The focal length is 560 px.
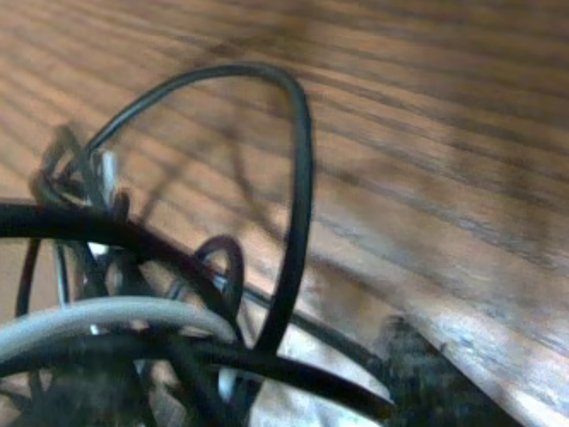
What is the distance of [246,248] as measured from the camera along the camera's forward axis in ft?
0.633

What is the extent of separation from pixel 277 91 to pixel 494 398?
0.111 m

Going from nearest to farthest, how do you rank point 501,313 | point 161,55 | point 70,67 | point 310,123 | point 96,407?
point 96,407 → point 501,313 → point 310,123 → point 161,55 → point 70,67

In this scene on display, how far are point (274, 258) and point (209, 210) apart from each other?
3.1 centimetres

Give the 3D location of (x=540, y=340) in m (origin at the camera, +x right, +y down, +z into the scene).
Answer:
(0.066, 0.032, 0.150)

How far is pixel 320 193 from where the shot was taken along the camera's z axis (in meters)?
0.178

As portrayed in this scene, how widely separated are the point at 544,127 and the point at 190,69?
0.119 meters

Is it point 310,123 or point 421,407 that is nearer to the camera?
point 421,407

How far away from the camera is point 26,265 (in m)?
0.255

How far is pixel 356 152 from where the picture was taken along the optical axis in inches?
6.74

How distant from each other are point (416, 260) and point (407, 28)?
0.068 meters

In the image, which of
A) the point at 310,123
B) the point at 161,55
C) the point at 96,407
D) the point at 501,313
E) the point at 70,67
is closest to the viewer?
the point at 96,407

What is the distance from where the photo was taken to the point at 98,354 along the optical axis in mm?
82

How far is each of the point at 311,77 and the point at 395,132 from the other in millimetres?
33

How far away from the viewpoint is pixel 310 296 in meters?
0.182

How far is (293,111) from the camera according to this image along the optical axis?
0.181 meters

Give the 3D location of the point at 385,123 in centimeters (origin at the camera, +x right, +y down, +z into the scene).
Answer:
(3.0, -2.7, 16.6)

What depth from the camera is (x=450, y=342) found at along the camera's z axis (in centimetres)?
16.1

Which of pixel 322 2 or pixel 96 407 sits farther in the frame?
pixel 322 2

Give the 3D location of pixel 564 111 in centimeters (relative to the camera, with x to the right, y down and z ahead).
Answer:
(7.0, -2.6, 14.3)

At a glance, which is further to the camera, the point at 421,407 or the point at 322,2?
the point at 322,2

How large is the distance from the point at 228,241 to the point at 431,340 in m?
0.075

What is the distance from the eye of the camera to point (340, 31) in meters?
0.171
